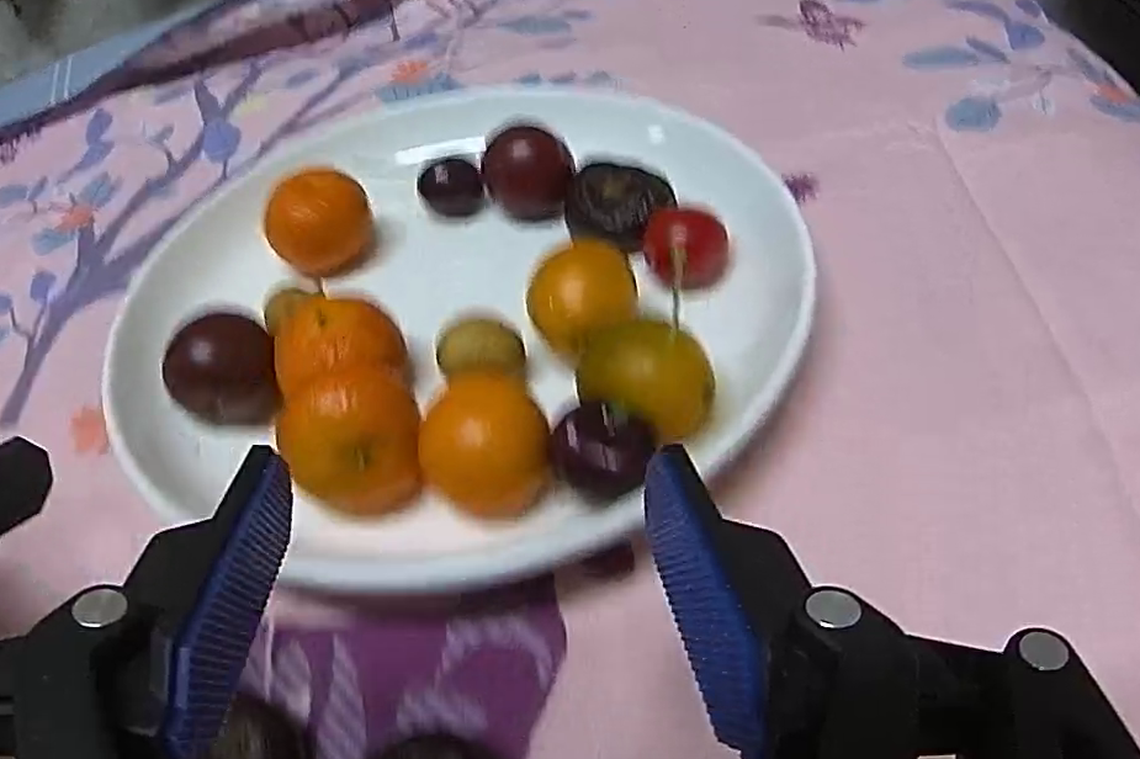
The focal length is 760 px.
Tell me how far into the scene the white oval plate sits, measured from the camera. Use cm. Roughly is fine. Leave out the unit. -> 31
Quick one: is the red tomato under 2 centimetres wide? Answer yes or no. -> no
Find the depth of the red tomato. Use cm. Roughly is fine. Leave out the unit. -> 26
